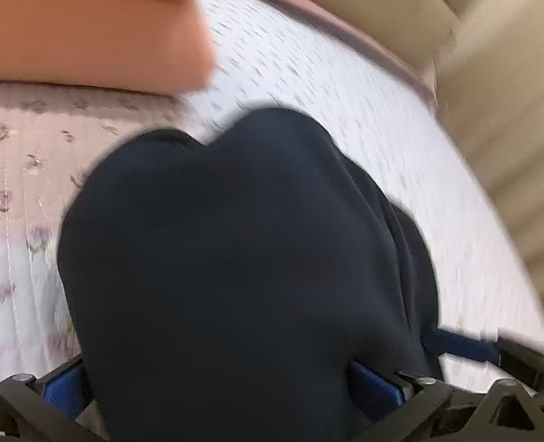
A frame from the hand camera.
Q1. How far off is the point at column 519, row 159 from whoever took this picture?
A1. about 1255 mm

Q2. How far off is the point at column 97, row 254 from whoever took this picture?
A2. about 107 mm

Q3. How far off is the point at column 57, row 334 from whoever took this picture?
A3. about 128 mm

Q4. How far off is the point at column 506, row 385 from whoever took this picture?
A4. about 77 mm

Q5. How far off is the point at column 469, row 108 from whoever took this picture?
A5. about 1399 mm

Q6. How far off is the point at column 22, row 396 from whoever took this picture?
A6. about 64 mm

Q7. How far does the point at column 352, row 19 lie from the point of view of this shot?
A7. about 896 mm

